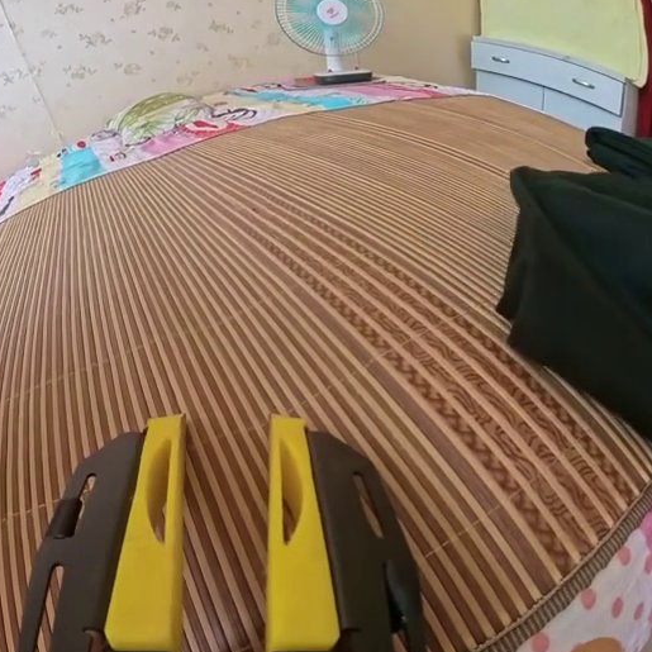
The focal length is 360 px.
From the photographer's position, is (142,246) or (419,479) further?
(142,246)

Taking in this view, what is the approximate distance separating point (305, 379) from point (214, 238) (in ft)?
0.647

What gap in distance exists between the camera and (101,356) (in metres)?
0.207

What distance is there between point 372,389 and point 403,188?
290mm

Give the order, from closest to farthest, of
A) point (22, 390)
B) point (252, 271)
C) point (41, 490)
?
1. point (41, 490)
2. point (22, 390)
3. point (252, 271)

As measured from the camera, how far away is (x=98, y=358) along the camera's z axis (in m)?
0.205

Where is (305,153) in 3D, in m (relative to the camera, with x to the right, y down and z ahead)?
(-0.018, -0.261, 0.526)

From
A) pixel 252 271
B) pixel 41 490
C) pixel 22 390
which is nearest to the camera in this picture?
pixel 41 490

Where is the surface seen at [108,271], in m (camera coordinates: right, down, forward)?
(-0.198, -0.062, 0.298)

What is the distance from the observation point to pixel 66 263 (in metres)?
0.327

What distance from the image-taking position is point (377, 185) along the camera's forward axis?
403mm

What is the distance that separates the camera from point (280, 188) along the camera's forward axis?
41.4 centimetres

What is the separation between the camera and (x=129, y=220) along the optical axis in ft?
1.306

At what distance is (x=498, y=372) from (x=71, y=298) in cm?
33.2

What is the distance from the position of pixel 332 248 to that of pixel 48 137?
157.1cm

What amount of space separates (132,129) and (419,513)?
130.1cm

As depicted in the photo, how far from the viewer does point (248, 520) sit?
0.411 feet

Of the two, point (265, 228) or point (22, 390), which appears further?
point (265, 228)

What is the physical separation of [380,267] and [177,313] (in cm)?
14.8

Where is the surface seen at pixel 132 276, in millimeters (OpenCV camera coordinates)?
(-164, -51, 285)

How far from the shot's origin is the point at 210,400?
17.5cm

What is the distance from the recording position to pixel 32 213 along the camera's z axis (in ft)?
1.780

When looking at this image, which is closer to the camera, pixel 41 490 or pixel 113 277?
pixel 41 490
